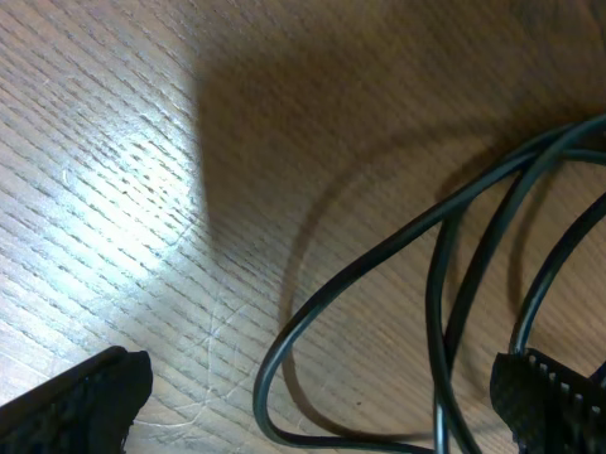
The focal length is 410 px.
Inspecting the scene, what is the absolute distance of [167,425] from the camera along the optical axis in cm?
16.5

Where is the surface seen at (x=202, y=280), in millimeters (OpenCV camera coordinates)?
(-34, 18, 141)

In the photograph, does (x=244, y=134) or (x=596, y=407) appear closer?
(x=596, y=407)

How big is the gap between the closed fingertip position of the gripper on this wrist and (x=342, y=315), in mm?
55

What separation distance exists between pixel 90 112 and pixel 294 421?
0.14 meters

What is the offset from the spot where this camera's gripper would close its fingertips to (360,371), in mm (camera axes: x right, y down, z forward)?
(19, 23, 64)

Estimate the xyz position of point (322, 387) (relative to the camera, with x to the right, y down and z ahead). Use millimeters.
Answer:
(8, 64, 161)

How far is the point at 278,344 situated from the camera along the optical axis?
0.15 meters

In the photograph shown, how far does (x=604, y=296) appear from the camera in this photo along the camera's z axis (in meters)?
0.15

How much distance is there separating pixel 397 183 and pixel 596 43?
0.235 feet

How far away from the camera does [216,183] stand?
0.13 metres

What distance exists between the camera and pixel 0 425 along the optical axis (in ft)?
0.20

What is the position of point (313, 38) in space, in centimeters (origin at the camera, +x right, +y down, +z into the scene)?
(0.3, -5.2, 11.3)

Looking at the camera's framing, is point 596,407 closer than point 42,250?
Yes

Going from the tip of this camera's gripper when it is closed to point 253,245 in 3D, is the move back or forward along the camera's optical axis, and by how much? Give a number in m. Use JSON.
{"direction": "forward", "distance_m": 0.041}

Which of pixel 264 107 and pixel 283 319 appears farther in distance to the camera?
pixel 283 319

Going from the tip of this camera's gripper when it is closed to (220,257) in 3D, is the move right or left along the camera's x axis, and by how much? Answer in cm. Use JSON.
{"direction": "left", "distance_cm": 3.1}

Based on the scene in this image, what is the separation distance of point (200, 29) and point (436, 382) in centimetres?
14.9

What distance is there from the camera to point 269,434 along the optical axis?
166mm

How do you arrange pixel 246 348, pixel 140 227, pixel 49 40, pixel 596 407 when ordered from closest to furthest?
pixel 596 407 → pixel 49 40 → pixel 140 227 → pixel 246 348

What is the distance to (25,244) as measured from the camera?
13.3 centimetres

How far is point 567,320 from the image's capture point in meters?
0.15

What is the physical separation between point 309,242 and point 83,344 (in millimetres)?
88

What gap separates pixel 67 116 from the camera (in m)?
0.12

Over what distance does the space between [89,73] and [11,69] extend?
0.02 meters

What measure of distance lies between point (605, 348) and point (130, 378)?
0.586ft

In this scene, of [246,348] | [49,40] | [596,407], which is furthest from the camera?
[246,348]
